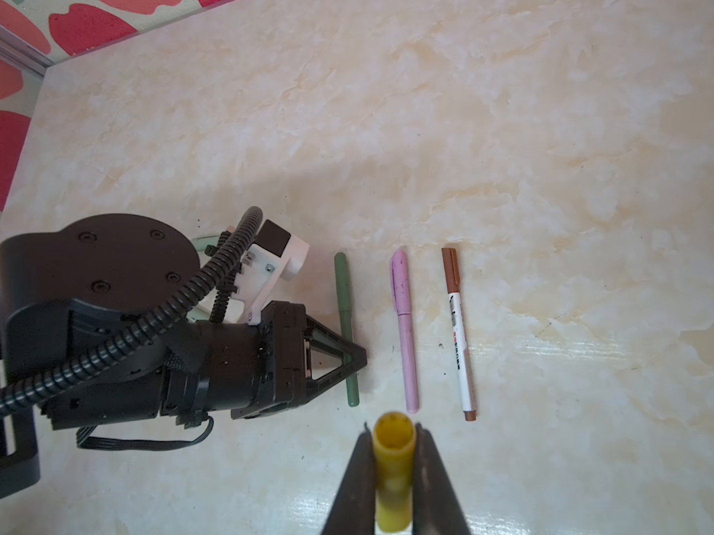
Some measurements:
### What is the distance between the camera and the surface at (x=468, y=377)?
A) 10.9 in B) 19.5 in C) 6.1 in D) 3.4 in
A

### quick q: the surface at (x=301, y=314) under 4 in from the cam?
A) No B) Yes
A

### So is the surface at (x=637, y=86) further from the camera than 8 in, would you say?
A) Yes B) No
A

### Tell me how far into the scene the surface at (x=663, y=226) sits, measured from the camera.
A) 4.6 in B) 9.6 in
B

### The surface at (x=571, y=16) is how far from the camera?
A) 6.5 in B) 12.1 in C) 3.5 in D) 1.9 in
B

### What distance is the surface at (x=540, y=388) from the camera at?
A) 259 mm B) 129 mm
A

